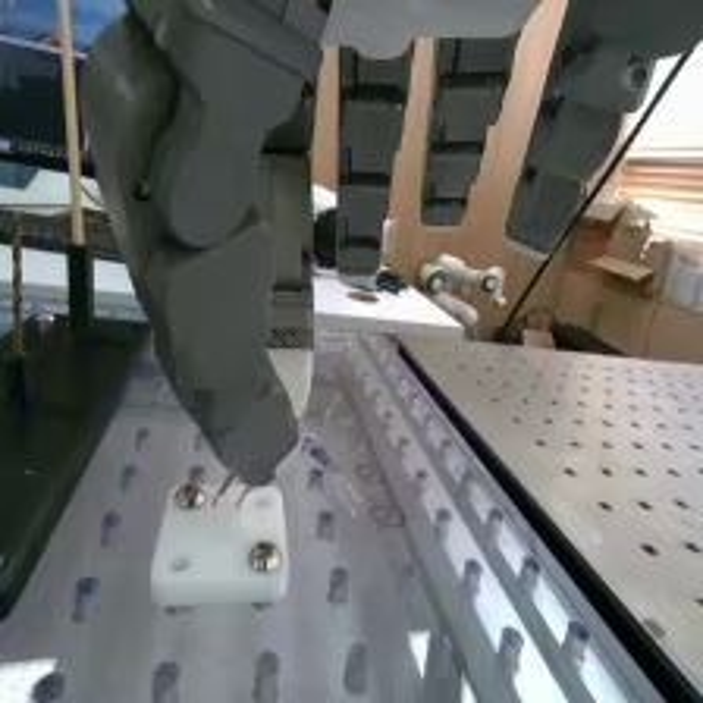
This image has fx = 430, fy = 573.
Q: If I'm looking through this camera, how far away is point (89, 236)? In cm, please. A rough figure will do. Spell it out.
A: Seventy-five centimetres
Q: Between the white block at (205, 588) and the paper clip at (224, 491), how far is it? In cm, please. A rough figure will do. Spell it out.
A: Three centimetres
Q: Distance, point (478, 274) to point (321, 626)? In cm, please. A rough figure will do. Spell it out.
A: Two hundred seventy centimetres
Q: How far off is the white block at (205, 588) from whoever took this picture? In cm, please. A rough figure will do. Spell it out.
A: Twelve centimetres
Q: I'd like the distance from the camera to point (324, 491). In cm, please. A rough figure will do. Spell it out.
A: Eighteen centimetres
